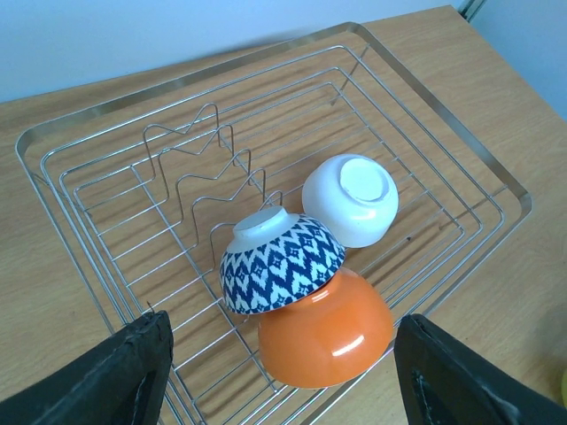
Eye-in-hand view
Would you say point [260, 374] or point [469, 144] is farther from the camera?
point [469, 144]
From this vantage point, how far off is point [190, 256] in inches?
14.6
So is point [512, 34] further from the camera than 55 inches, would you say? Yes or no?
no
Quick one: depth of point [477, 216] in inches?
19.0
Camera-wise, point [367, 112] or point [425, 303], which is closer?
point [425, 303]
